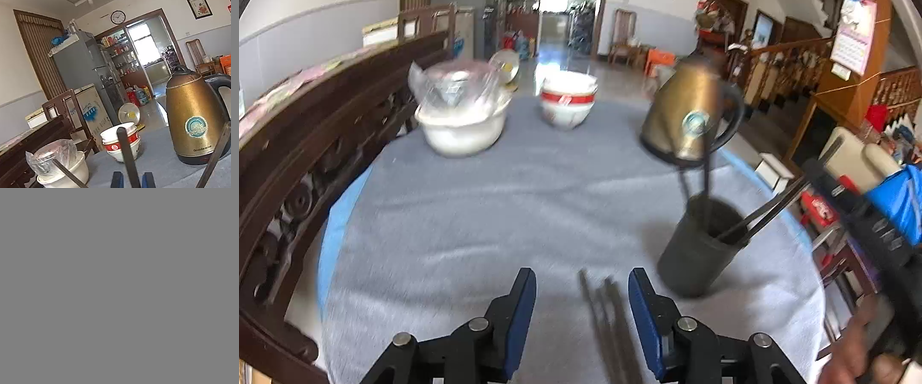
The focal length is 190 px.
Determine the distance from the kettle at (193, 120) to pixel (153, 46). 446 cm
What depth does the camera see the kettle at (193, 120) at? 38 cm
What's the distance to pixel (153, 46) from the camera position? 458 cm
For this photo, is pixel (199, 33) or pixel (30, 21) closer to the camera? Pixel (30, 21)
